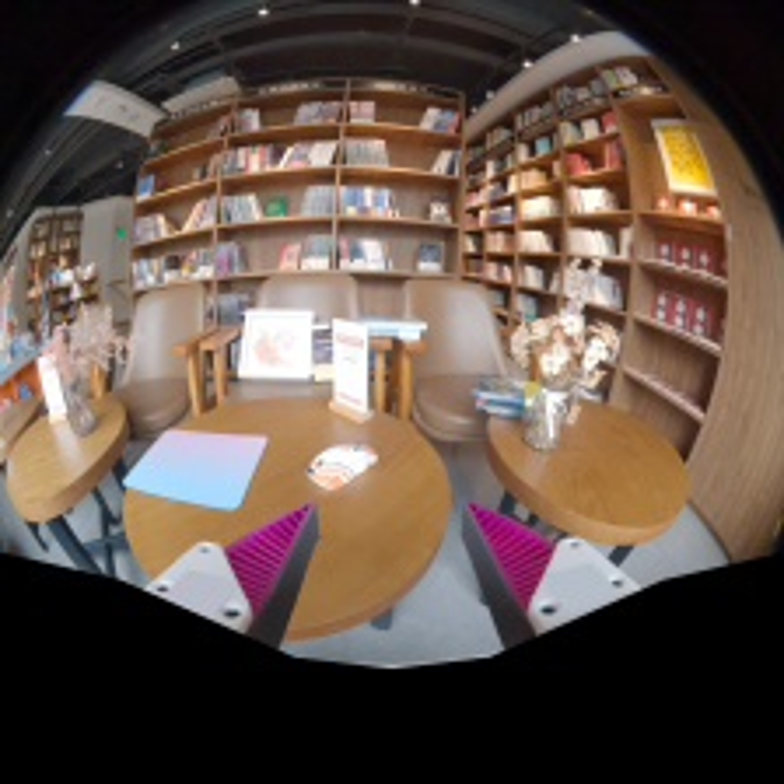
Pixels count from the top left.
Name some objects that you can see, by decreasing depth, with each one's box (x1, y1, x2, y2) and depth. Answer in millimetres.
1. red book: [280, 242, 301, 270]; 2016 mm
2. brown leather chair: [402, 280, 508, 441]; 1303 mm
3. brown leather chair: [203, 273, 360, 406]; 1223 mm
4. white framed picture: [238, 308, 315, 378]; 1134 mm
5. brown leather chair: [112, 284, 214, 441]; 1053 mm
6. white table sign: [329, 318, 371, 420]; 636 mm
7. glass vase: [522, 378, 574, 452]; 576 mm
8. round wooden side table: [486, 399, 690, 564]; 491 mm
9. pink and blue mousepad: [126, 430, 266, 511]; 459 mm
10. round wooden side table: [122, 399, 452, 640]; 385 mm

